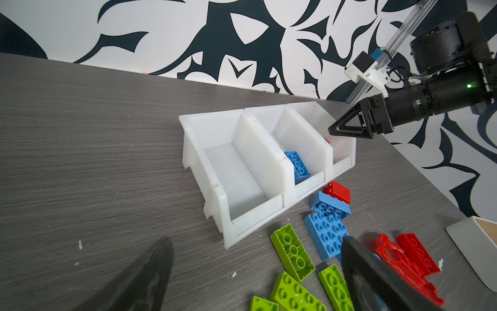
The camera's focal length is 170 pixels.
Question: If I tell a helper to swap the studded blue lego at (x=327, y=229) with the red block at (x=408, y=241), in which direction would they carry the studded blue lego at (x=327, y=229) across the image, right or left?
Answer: right

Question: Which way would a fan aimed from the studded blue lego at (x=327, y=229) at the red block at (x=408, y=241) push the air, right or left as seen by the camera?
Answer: right

